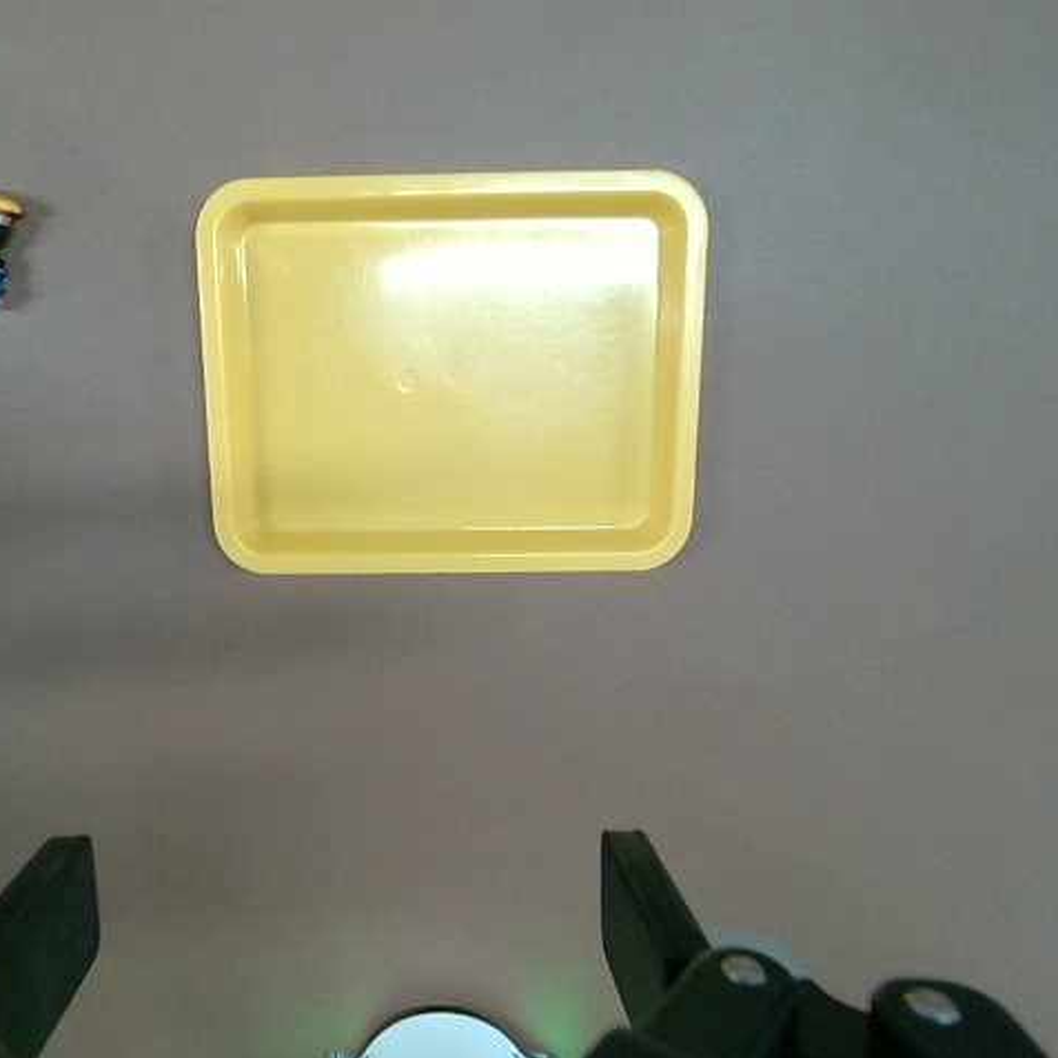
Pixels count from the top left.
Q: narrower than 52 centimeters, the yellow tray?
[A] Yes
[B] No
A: [A] Yes
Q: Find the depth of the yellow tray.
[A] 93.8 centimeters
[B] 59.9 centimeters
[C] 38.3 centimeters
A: [B] 59.9 centimeters
